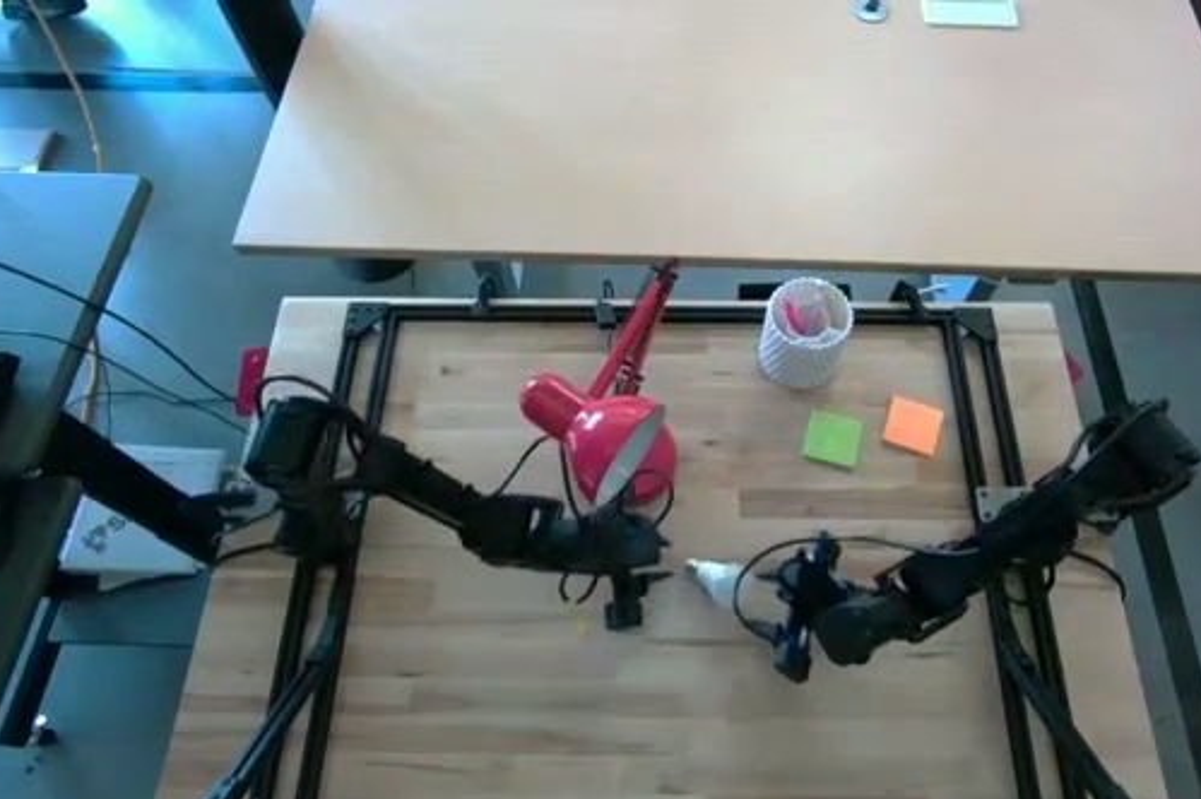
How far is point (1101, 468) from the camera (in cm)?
73.5
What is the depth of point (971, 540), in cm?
76.6
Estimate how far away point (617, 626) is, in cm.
92.5
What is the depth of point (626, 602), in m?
0.923
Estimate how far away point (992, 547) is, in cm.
74.9
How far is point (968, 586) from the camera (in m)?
0.777
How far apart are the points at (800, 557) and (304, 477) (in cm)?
57.1
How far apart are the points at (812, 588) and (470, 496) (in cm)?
39.2
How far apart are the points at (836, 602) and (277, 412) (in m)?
0.617
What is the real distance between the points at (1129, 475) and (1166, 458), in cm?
3.8
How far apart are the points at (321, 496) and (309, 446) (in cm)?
4.8
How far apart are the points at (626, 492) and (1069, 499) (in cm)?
49.4
